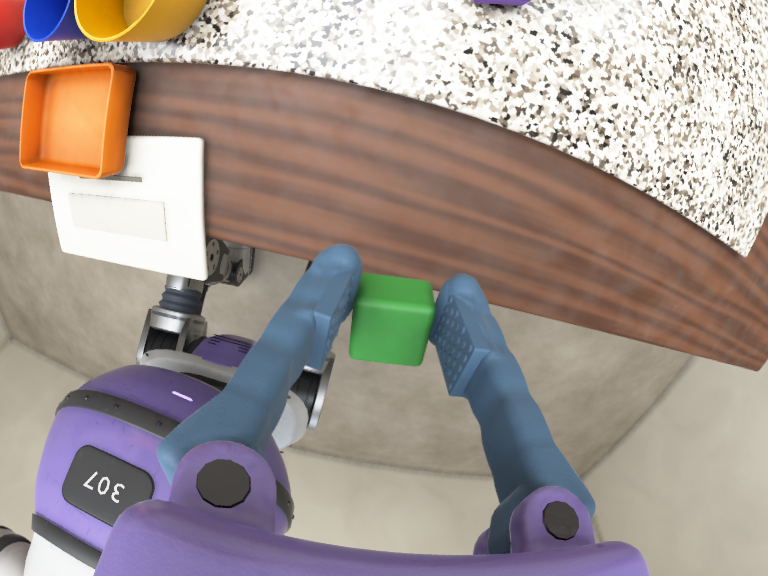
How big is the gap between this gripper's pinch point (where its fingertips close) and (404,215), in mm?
167

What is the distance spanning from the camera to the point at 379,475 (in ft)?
5.660

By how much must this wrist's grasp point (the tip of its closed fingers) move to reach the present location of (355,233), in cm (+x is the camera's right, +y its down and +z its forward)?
(-2.9, -4.8, 16.5)

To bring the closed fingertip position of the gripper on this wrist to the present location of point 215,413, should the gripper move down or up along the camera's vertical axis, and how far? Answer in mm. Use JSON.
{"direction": "down", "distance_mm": 23}

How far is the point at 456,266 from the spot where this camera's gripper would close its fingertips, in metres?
0.189

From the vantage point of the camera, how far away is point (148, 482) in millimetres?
292

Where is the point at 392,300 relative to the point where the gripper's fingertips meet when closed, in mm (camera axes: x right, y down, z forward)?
(-2, 2, -9)

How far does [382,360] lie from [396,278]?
3.3cm

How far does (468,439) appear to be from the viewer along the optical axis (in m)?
1.640

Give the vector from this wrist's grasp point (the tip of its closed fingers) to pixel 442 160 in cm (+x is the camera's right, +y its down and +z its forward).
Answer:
(4.1, -10.2, 12.9)

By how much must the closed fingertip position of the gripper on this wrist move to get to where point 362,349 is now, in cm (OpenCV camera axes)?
(-1.3, 2.1, 0.0)

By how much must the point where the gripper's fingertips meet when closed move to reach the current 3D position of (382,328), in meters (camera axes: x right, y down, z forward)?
(-0.005, 0.013, -0.006)

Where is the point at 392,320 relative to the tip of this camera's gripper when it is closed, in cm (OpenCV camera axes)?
(-0.2, 0.9, -0.8)

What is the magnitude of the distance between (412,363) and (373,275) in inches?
1.49

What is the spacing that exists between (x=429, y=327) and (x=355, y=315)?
0.090 feet

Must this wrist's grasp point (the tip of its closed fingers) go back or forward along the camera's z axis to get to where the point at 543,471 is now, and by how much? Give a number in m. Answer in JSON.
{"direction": "back", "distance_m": 0.067}

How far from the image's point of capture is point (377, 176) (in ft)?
0.899

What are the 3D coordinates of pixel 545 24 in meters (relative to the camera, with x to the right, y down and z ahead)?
(0.117, -0.191, 0.191)

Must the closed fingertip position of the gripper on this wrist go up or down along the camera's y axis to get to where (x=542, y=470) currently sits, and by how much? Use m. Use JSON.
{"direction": "down", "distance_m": 0.039}

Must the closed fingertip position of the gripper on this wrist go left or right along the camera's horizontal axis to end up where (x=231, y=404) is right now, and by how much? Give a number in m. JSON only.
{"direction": "left", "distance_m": 0.036}
